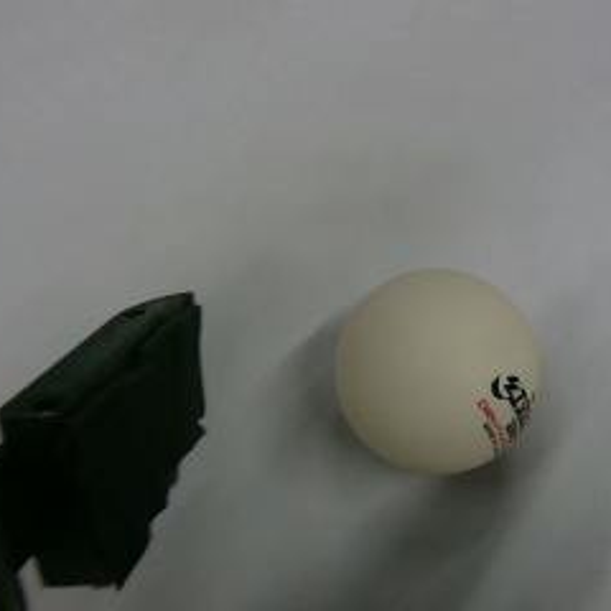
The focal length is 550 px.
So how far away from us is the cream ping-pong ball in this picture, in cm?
9.4 cm

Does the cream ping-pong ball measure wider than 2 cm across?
yes

